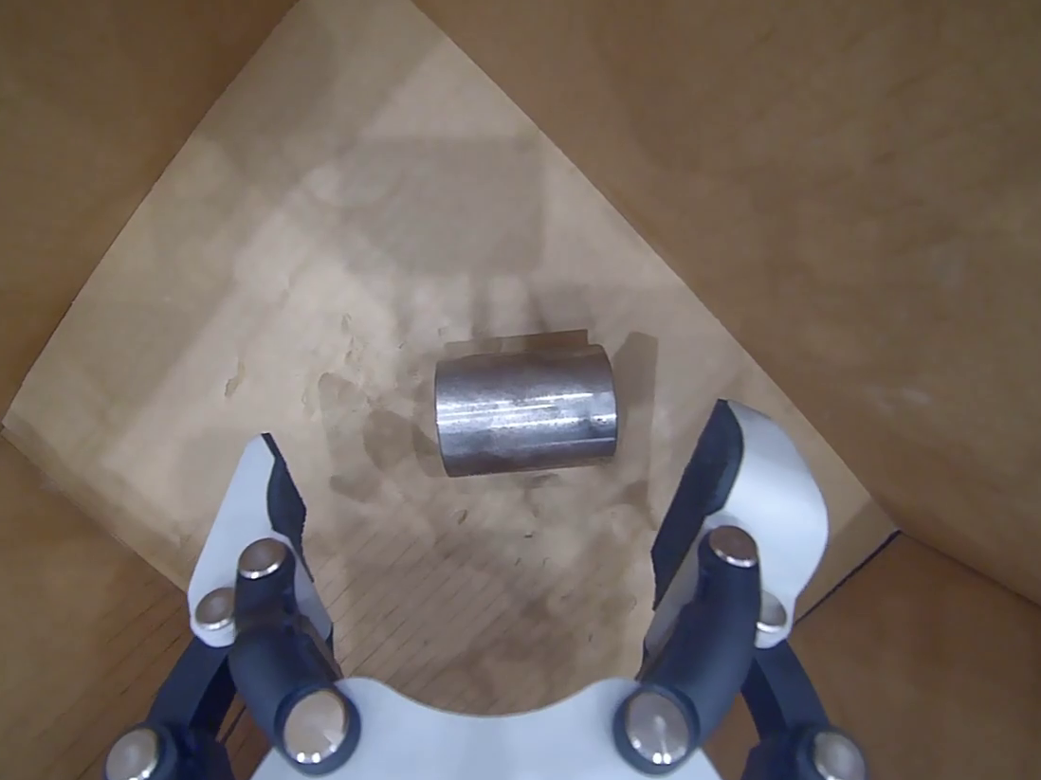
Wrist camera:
Please work out how wide the short metal cylinder at <525, 407> is.
1) 3 cm
2) 2 cm
1) 3 cm
The short metal cylinder at <525, 407> — real length? Roughly is fine.
5 cm
